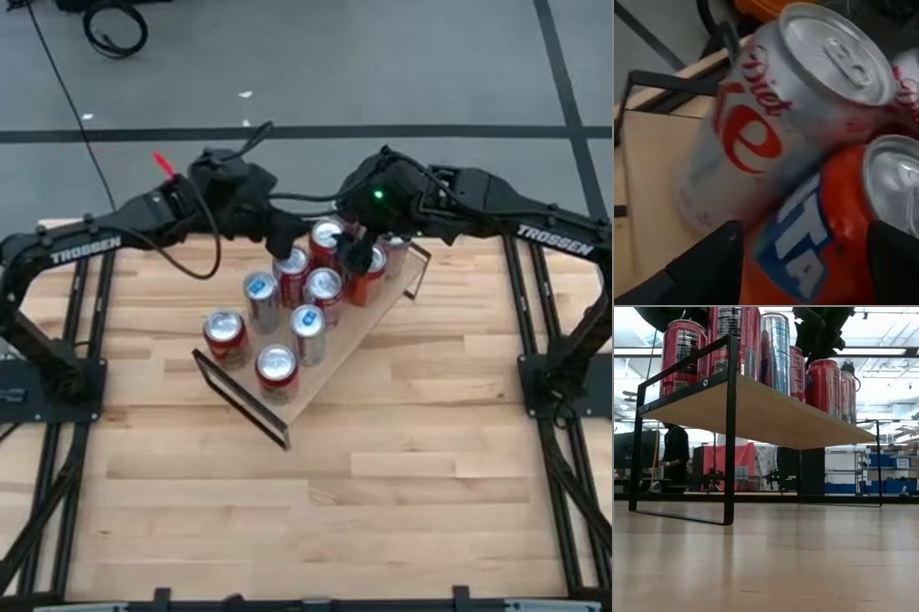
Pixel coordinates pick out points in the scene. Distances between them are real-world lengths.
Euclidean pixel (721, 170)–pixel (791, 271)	60 mm.
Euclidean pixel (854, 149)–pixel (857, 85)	27 mm.
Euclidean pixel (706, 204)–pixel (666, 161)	54 mm.
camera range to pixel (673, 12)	2051 mm.
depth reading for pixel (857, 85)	152 mm.
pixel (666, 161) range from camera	235 mm.
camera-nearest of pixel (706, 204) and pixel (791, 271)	Pixel (791, 271).
